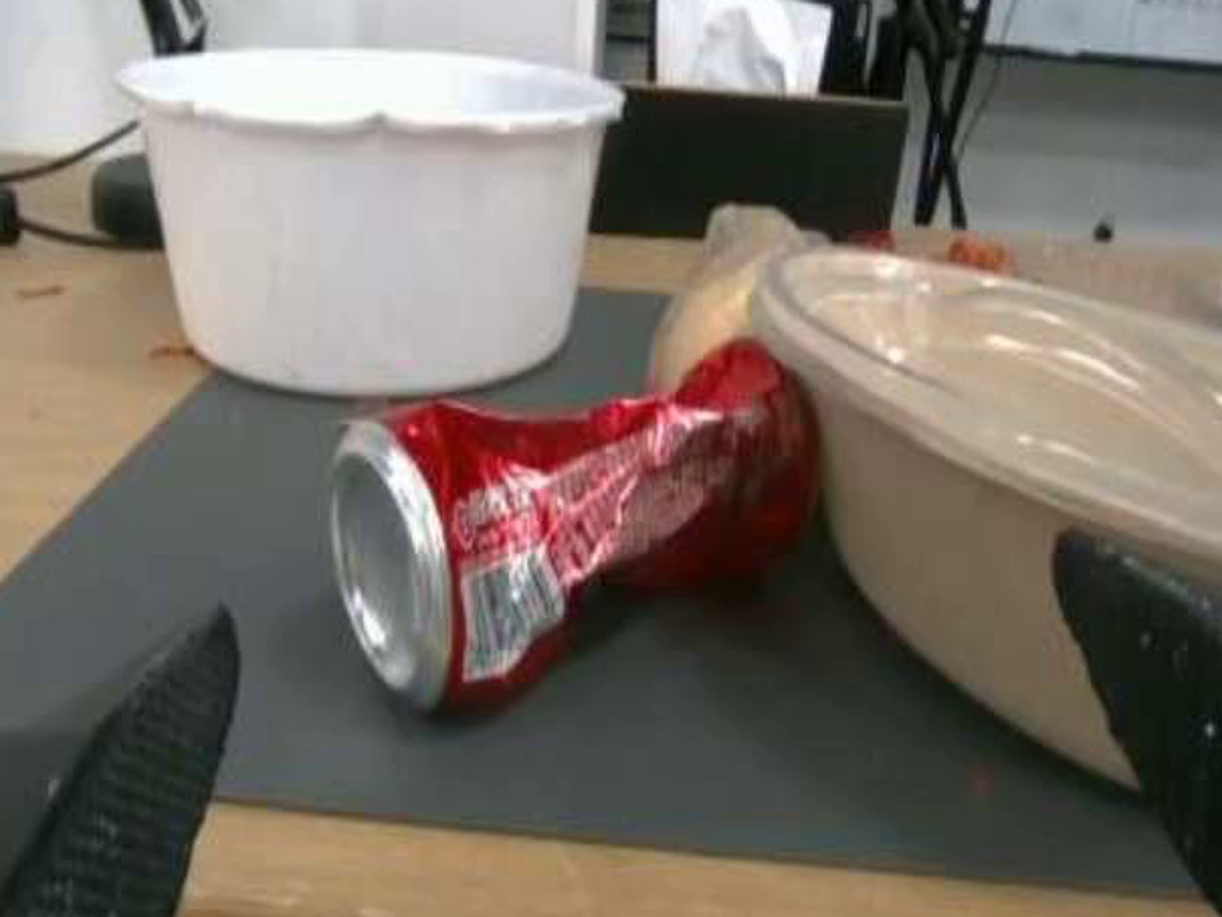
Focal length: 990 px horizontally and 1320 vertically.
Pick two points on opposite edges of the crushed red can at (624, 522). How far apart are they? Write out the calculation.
Physical size ≈ 13.9 cm
Edge pixels: (336, 578), (814, 486)
Apparent size = sqrt((814 - 336)^2 + (578 - 486)^2) = 487 px
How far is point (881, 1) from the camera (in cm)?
216.5
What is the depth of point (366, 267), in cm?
38.9
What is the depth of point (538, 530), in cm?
24.7
